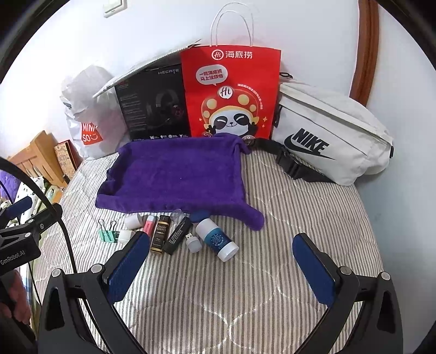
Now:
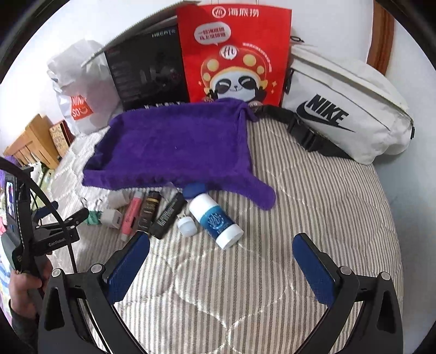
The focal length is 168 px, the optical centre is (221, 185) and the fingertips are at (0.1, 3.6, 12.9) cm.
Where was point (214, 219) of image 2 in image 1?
[216, 238]
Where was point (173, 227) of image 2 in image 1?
[182, 245]
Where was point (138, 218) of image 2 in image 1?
[152, 237]
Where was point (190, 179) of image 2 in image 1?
[194, 206]
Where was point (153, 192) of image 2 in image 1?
[164, 216]
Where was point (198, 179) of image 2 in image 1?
[201, 206]
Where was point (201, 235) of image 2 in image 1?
[205, 251]
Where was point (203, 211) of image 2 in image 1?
[206, 232]
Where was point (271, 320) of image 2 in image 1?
[263, 317]
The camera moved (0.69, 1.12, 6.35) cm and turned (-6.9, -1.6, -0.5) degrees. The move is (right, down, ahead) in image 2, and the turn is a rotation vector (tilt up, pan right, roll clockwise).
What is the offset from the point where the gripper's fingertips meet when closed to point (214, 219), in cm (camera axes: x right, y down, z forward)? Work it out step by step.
In image 1: (216, 238)
Lens distortion: small
Without the rotation = (216, 238) rotated by (6.9, 1.6, 0.5) degrees = (220, 216)
Disparity in x = 220 − 214 = 6 px, too small to triangulate
Depth ≈ 20.5 cm
Right of the camera ≈ -0.9 cm
Down from the camera ≈ 4.3 cm
From the fingertips = (right, down, depth) − fingertips = (-0.9, 4.3, 20.5) − (0.1, 3.6, 12.9) = (-1.0, 0.7, 7.6) cm
Is that point where the fingertips would close? no
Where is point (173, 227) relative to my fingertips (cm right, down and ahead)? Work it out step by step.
In image 1: (182, 245)
Lens distortion: too large to triangulate
Depth ≈ 23.6 cm
Right of the camera ≈ -7.1 cm
Down from the camera ≈ 6.3 cm
From the fingertips = (right, down, depth) − fingertips = (-7.1, 6.3, 23.6) − (0.1, 3.6, 12.9) = (-7.2, 2.7, 10.7) cm
Is that point where the fingertips would close? no
